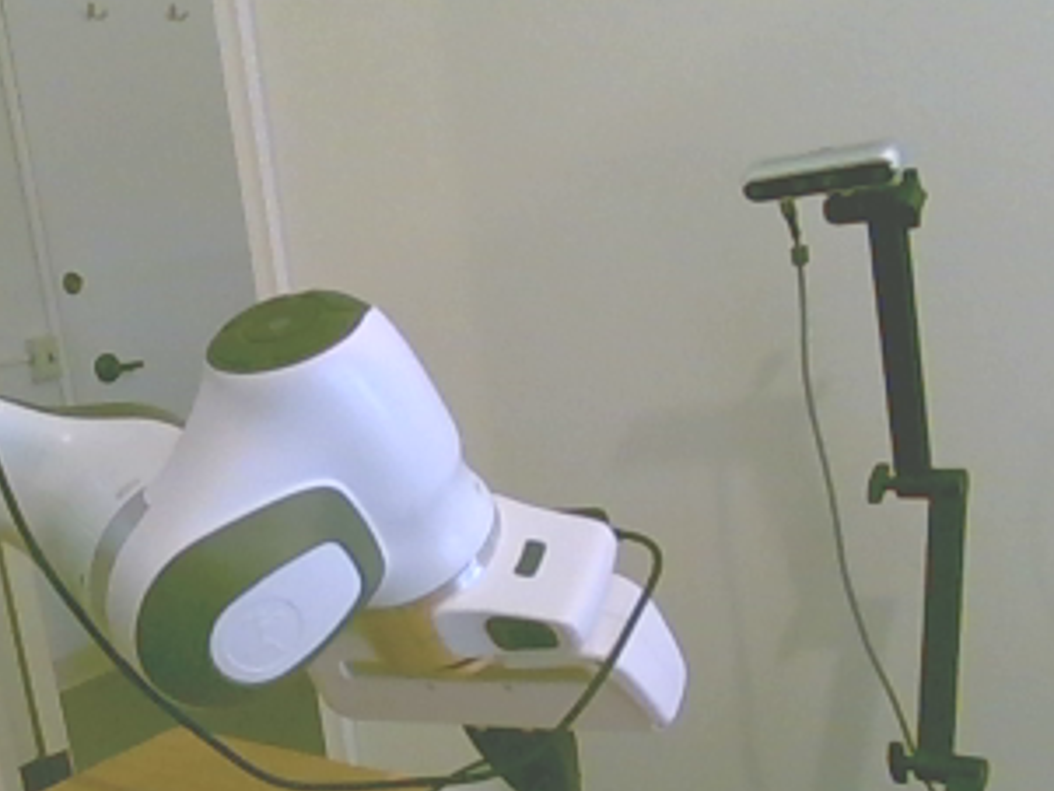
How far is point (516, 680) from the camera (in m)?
0.671
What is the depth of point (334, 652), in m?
0.711
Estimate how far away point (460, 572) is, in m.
0.611
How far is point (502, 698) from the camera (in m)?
0.686
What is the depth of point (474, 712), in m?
0.705
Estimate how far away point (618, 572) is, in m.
0.640
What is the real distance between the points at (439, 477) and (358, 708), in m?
0.197
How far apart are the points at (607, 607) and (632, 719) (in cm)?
6.5
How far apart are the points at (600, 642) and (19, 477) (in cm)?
26.9
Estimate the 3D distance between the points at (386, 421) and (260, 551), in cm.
7.5
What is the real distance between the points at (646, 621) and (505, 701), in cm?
9.1
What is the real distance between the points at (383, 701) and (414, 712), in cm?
1.8
